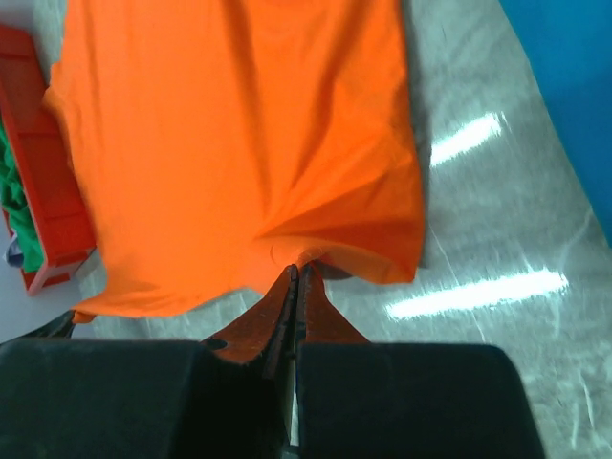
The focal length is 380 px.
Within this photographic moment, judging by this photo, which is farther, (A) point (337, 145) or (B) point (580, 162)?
(A) point (337, 145)

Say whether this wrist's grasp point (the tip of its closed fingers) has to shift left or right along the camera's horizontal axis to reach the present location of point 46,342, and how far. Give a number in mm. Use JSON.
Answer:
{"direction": "left", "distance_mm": 19}

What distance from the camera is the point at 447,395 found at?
0.031 m

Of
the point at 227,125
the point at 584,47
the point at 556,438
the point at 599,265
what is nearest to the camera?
the point at 584,47

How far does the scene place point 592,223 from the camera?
0.511ft

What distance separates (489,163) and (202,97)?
0.803 feet

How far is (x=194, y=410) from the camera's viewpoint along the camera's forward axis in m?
0.034

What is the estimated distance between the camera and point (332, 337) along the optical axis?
79 mm

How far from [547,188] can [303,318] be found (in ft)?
0.440

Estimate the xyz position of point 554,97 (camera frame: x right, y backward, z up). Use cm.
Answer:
(9.0, -14.0, 4.9)

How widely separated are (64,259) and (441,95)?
63.5 cm

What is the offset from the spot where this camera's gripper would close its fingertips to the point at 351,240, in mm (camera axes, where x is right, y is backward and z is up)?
(27, -70, 11)

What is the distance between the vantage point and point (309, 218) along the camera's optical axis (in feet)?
0.811

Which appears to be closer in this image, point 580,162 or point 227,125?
point 580,162

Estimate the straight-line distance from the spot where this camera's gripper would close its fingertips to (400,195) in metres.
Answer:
0.087

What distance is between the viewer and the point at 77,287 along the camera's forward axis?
781 mm

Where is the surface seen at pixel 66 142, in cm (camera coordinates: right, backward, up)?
(-40.6, -61.1, 14.1)

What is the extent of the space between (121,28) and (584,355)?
0.481 meters

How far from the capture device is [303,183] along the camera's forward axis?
0.836ft

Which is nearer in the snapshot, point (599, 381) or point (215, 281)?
point (599, 381)

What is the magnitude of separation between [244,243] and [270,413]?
0.269 metres

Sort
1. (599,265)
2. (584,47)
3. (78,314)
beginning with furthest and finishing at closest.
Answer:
(78,314) → (599,265) → (584,47)

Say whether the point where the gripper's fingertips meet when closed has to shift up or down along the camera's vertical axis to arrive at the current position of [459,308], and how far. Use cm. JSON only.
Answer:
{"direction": "down", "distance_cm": 2.6}

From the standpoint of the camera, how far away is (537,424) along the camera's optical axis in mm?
189

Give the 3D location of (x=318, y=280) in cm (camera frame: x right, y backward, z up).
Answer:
(0.2, -12.6, -1.8)

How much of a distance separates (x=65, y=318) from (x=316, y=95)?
19.80 inches

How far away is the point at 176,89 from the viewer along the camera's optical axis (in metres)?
0.348
